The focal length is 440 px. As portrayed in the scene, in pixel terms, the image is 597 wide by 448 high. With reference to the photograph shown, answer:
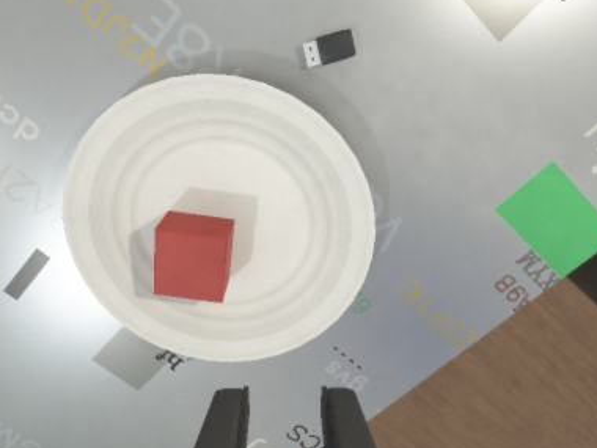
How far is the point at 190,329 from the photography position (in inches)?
13.65

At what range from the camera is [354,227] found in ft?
1.011

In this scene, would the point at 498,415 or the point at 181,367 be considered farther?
the point at 498,415

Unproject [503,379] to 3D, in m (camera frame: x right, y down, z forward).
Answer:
(0.691, 0.525, 1.525)

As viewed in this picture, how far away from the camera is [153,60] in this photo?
0.927 ft

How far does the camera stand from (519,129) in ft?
0.981

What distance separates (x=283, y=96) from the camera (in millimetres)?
269

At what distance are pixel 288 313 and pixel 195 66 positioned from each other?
0.189m

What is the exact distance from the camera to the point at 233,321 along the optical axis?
1.144 ft

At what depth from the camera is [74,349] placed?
374 millimetres

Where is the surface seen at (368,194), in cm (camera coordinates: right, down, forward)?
(4.6, -2.0, 29.3)

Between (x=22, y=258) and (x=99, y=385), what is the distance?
0.131 m

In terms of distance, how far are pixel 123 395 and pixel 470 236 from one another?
1.058ft

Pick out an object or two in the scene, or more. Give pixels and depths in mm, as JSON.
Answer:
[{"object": "plug", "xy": [330, 47], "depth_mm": 272}, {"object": "block", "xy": [192, 257], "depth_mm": 295}, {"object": "plate", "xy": [225, 175], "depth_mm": 308}]

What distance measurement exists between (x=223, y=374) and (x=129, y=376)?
0.083m

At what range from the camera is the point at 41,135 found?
0.302 metres
